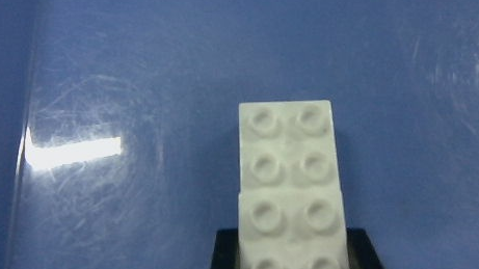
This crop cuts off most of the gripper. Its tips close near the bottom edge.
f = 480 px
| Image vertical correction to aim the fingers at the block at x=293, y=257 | Up. |
